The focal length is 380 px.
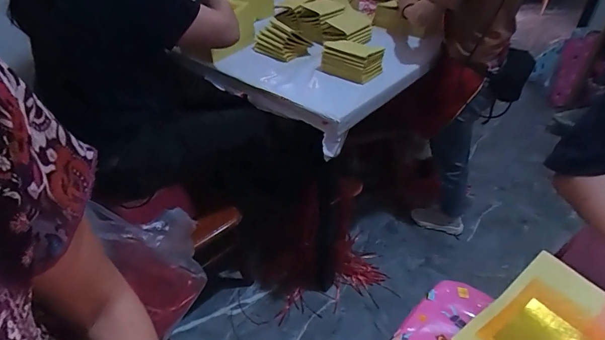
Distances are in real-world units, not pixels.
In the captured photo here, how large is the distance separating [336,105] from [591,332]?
829 mm

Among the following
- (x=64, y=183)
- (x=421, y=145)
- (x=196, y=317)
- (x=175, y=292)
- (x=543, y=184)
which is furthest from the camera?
(x=543, y=184)

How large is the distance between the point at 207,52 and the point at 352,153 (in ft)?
3.167

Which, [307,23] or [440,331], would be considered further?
[307,23]

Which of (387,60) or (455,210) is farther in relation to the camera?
(455,210)

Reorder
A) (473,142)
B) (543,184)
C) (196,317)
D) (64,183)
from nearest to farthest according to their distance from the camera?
1. (64,183)
2. (196,317)
3. (543,184)
4. (473,142)

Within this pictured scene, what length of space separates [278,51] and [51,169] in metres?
1.138

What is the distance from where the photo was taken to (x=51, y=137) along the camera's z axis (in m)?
0.238

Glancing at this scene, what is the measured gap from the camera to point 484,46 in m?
1.112

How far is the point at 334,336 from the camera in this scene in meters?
1.383

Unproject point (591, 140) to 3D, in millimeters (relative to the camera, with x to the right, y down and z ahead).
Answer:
(439, -45, 570)

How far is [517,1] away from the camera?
1122mm

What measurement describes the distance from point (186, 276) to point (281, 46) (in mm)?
799

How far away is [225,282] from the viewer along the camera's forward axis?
1.577 m

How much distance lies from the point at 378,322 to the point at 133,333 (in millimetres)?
1214

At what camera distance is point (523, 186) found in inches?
73.89

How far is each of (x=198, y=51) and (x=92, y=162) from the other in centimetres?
107.7

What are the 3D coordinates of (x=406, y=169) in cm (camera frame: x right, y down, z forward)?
(49.3, -0.4, 178.0)

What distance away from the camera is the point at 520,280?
53.3cm

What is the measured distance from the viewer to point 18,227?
205 mm

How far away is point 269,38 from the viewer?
1361 millimetres

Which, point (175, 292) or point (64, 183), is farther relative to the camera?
point (175, 292)

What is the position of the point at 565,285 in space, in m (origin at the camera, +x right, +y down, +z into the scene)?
(0.362, 0.159, 0.516)
